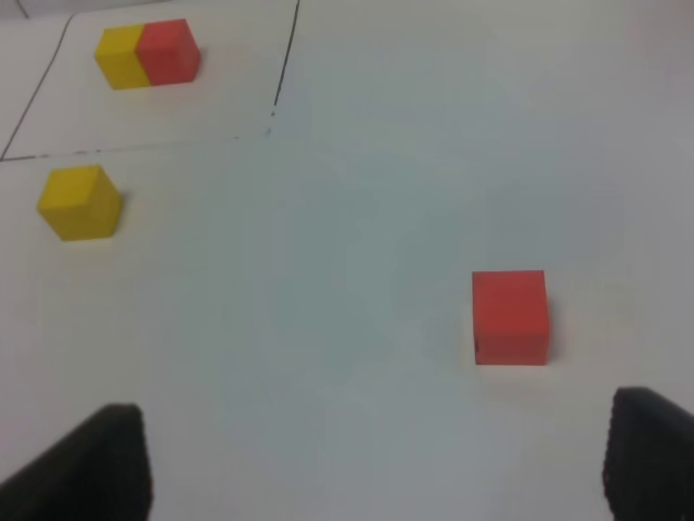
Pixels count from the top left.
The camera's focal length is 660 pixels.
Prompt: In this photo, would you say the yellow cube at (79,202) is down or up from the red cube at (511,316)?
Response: Up

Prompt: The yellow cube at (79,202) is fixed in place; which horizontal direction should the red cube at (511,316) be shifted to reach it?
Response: Left

